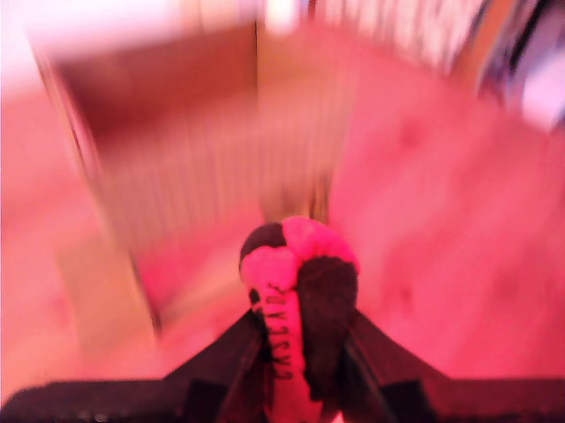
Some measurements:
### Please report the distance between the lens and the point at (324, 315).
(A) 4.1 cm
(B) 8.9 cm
(B) 8.9 cm

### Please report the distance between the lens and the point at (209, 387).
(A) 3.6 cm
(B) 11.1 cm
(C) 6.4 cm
(C) 6.4 cm

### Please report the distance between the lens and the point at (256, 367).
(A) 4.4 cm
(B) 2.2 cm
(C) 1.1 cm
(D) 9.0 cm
(D) 9.0 cm

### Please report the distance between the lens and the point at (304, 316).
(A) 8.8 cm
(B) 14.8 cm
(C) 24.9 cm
(A) 8.8 cm

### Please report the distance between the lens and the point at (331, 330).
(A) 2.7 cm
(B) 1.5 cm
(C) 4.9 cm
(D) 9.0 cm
(D) 9.0 cm

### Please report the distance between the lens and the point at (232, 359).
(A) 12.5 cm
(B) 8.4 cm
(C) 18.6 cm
(B) 8.4 cm

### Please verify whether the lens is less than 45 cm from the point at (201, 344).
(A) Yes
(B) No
(A) Yes

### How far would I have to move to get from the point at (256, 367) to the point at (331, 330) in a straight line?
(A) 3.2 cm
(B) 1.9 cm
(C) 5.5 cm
(B) 1.9 cm

